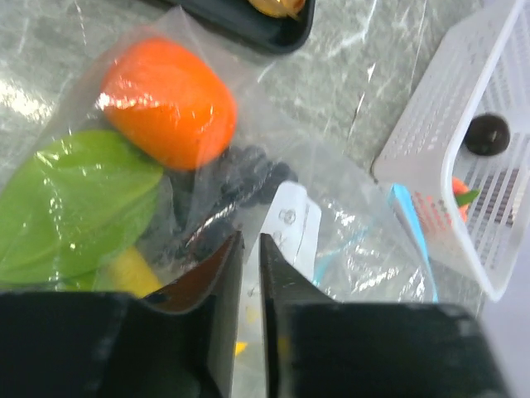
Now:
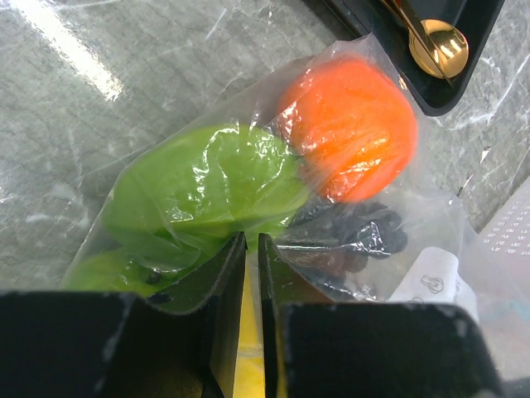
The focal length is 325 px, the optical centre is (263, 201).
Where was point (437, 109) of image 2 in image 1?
[290, 47]
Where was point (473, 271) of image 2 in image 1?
[388, 181]
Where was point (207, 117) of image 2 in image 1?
[51, 125]
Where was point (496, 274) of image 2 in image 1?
[402, 178]
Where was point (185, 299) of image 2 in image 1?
on the gripper
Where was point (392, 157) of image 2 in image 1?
[211, 110]
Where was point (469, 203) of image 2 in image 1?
[371, 120]
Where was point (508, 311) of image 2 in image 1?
[417, 206]
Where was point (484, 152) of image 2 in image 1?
[369, 70]
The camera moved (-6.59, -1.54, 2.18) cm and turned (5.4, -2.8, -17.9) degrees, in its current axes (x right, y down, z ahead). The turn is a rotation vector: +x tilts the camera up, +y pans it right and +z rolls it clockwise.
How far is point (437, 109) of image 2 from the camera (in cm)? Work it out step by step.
In image 1: (290, 47)
Lens distortion: small
With the camera's turn undone = (290, 47) rotated by (-5.4, 2.8, 17.9) degrees = (345, 99)
Parallax in x = 345 - 437 = -92 px
Pixels from centre = 345 - 263 = 82 px
Depth = (focal length · move right - pixels from centre · move ahead) / parallax = (325 · (-6.59) - 82 · 2.18) / (-92) = (-2141.75 - 178.76) / (-92) = -2320.51 / (-92) = 25.2 cm
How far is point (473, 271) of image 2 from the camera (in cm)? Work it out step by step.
In image 1: (388, 181)
Lens distortion: small
With the camera's turn undone = (388, 181) rotated by (-5.4, 2.8, 17.9) degrees = (402, 254)
Parallax in x = 402 - 473 = -71 px
Pixels from centre = 402 - 263 = 139 px
Depth = (focal length · move right - pixels from centre · move ahead) / parallax = (325 · (-6.59) - 139 · 2.18) / (-71) = (-2141.75 - 303.02) / (-71) = -2444.77 / (-71) = 34.4 cm
